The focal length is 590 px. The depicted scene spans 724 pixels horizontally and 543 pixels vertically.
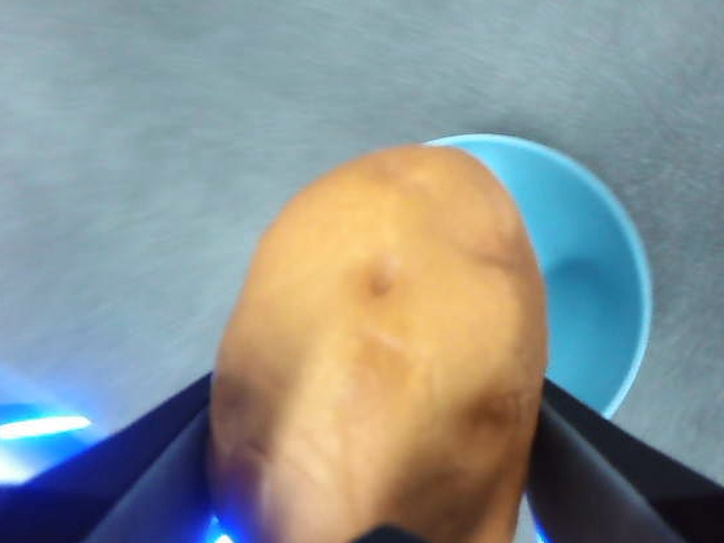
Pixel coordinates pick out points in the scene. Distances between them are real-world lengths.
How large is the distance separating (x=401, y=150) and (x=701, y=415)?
0.218 m

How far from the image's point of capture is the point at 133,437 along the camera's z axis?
3.72 inches

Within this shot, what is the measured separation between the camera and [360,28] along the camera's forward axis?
0.927 ft

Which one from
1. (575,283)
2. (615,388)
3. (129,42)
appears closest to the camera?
(615,388)

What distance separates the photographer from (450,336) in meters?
0.083

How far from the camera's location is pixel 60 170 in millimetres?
292

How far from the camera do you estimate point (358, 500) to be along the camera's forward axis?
0.075 m

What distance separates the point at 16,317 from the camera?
288 millimetres

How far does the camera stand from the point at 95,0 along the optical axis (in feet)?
0.981

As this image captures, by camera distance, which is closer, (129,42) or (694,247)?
(694,247)

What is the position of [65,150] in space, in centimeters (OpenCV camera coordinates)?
(-14.5, -5.9, 29.3)

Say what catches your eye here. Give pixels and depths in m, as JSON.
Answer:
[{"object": "potato", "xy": [382, 356], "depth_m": 0.080}, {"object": "bowl", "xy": [598, 290], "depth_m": 0.228}]

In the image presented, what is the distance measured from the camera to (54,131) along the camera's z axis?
11.59 inches

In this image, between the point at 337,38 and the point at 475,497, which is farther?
the point at 337,38

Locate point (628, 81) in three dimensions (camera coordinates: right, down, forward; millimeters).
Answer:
(122, -87, 266)

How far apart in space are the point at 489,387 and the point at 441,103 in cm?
21.4

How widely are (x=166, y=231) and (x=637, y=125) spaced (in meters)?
0.224

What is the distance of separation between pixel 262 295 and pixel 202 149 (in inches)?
8.29
